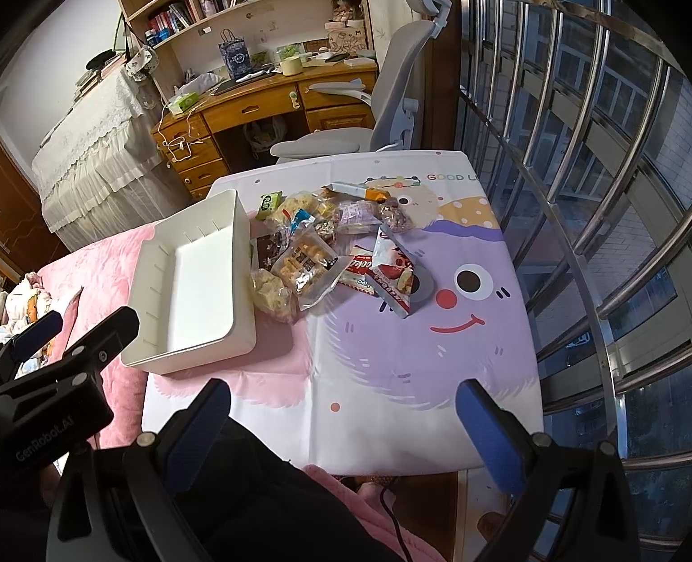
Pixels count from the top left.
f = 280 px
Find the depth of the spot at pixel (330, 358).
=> 38.1 cm
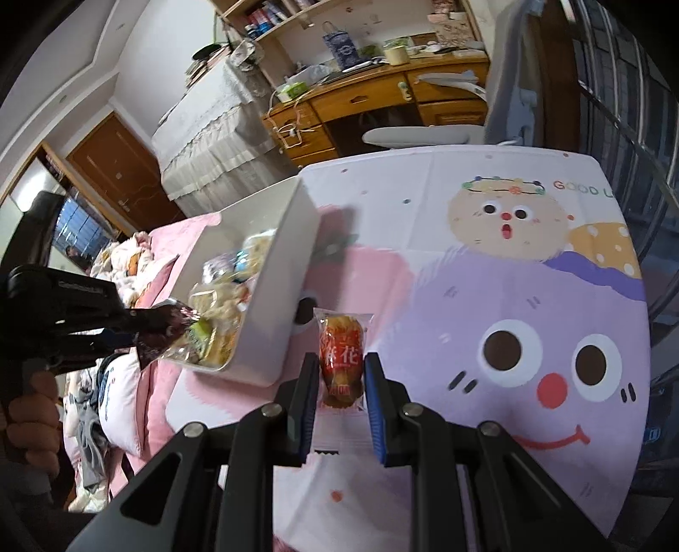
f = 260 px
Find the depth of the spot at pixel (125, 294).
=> 103.8 cm
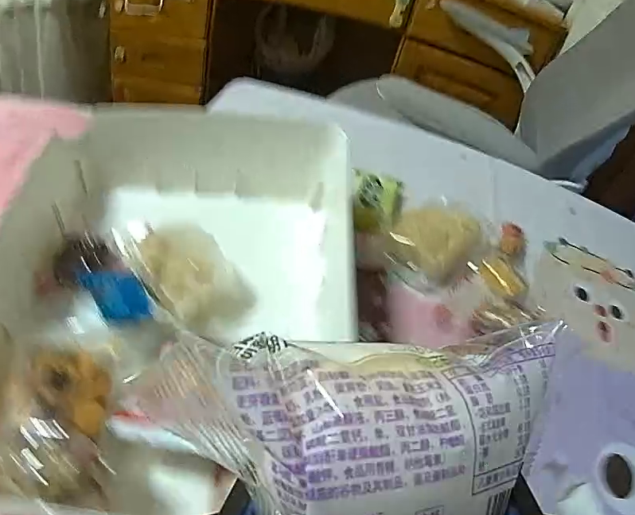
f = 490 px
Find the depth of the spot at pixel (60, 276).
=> 35.5 cm
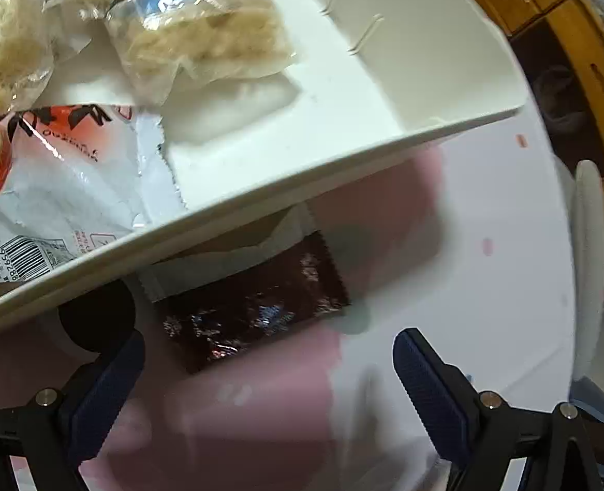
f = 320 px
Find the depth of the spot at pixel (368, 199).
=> 16.9 cm
